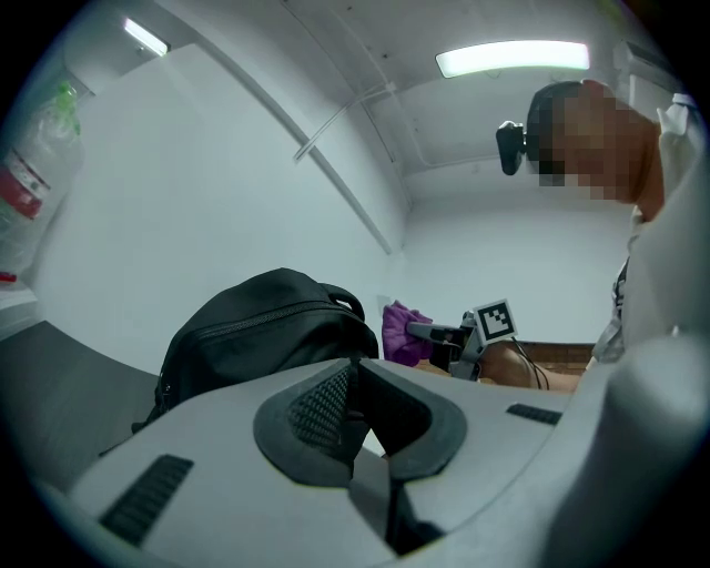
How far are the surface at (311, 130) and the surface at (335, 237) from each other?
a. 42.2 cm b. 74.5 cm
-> b.
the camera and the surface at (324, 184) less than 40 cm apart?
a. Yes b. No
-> b.
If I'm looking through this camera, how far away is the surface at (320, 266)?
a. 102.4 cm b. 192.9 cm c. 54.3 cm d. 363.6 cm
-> a.
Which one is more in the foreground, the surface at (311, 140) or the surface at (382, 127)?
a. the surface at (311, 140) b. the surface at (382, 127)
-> a.
